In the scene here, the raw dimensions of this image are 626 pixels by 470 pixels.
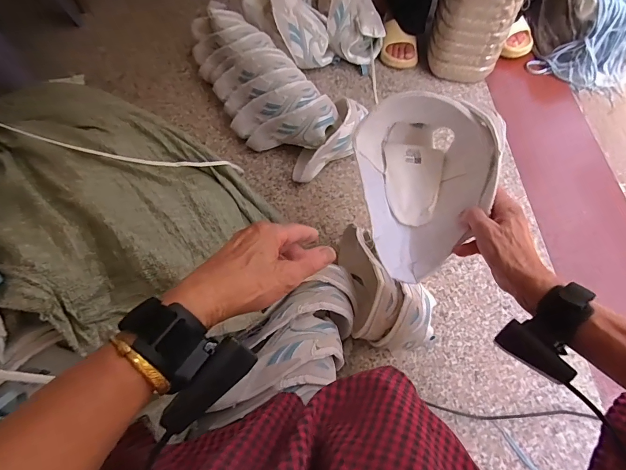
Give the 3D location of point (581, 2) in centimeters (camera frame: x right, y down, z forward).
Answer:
(67.3, -58.0, 81.4)

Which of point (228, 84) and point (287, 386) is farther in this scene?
point (228, 84)

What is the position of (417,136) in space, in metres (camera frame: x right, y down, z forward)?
(0.152, -0.141, 0.491)

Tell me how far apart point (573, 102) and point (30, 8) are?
148.5 centimetres

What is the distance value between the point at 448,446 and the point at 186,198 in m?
0.457

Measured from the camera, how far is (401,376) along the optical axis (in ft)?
1.241

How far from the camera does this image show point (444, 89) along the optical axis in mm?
902

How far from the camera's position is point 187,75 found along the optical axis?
102.2cm

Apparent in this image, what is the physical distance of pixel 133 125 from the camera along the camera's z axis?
56.7 cm

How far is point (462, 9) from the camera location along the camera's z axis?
0.753 metres

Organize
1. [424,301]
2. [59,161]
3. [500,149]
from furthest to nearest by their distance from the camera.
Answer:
[424,301]
[59,161]
[500,149]

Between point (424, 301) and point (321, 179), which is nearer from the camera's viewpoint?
point (424, 301)

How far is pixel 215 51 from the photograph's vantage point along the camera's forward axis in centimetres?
91.7

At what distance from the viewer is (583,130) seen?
0.829 meters

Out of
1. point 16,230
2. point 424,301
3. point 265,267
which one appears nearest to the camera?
point 265,267

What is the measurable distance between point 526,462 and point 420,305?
1.020ft

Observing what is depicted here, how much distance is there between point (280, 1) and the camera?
849 mm

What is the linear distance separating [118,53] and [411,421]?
123.1cm

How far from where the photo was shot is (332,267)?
599mm

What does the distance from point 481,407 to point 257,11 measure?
1.016 metres

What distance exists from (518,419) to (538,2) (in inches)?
41.78

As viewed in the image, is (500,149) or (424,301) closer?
(500,149)

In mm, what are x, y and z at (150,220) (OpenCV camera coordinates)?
(-218, -20, 504)
